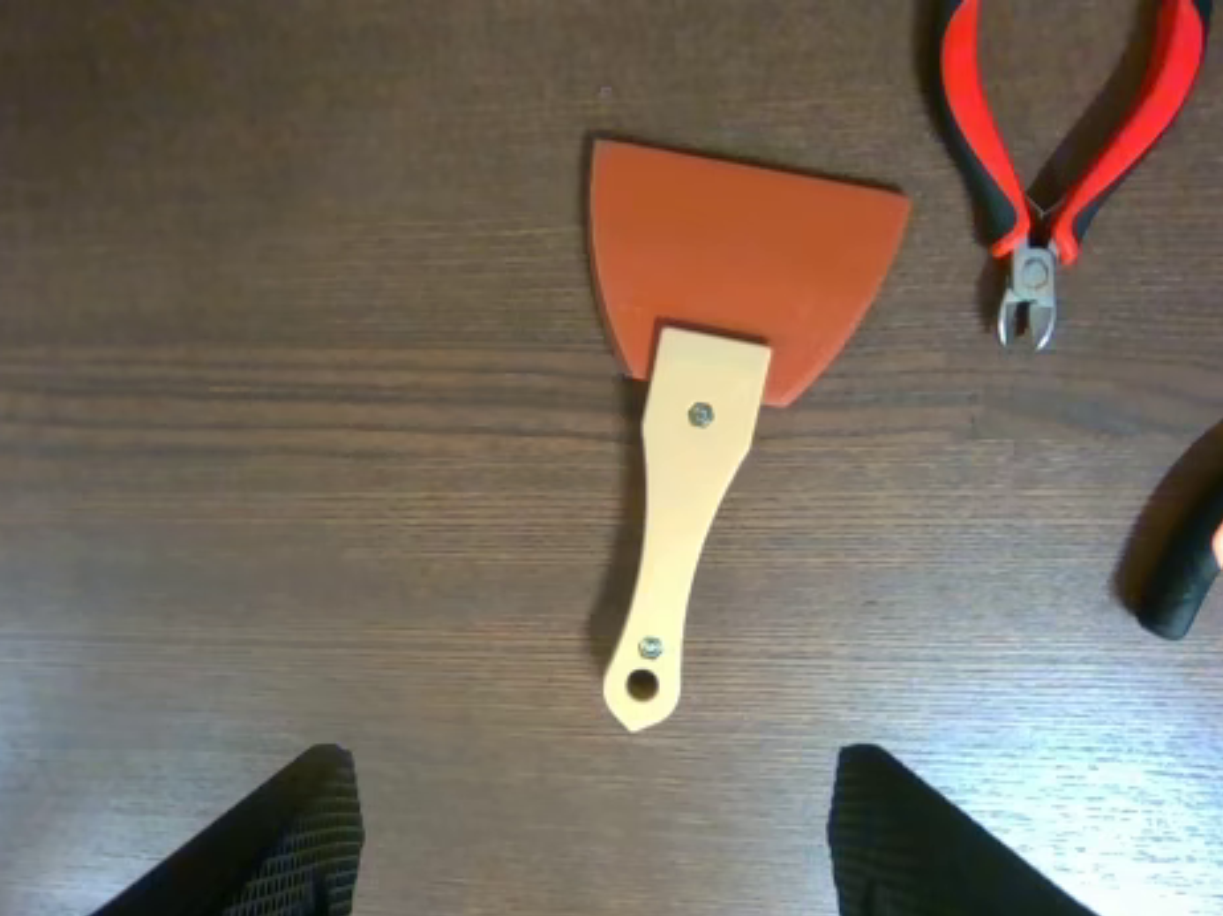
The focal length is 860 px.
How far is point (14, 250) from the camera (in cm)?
30.0
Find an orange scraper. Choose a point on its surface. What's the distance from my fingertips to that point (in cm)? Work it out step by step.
Where the fingertips would meet: at (580, 789), depth ≈ 9.5 cm
Orange scraper: at (739, 250), depth ≈ 26.5 cm
Ahead = object depth - fingertip depth = 26.5 - 9.5 = 17.0 cm
Right of the fingertips ≈ 4.9 cm
Down from the fingertips ≈ -10.4 cm
Distance = √(ahead² + right² + down²) = √(17.0² + 4.9² + (-10.4)²) = 20.5 cm
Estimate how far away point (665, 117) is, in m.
0.27
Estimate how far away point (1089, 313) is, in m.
0.26
